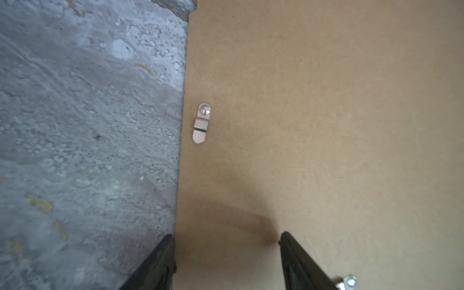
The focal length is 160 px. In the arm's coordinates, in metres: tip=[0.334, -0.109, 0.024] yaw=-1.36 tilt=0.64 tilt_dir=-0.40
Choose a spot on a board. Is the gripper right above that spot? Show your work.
Board: pixel (326, 125)
Where the gripper would land: (220, 237)
Error right in the image ≈ 0.065 m
Error up in the image ≈ 0.066 m
Image right, in the arm's axes = (cos(yaw), sin(yaw)) = (cos(-1.36), sin(-1.36)) = (0.209, -0.978)
Image up, in the arm's axes = (-sin(yaw), cos(yaw)) = (0.978, 0.209)
Move = error right × image right + error up × image up = 0.065 × (0.209, -0.978) + 0.066 × (0.978, 0.209) = (0.078, -0.050) m
Target = tip + move = (0.334, -0.109) + (0.078, -0.050) = (0.412, -0.159) m
Length of the move = √(0.078² + (-0.050)²) = 0.093 m
Lined up (within 0.02 m)? 0.093 ≥ 0.02, so no
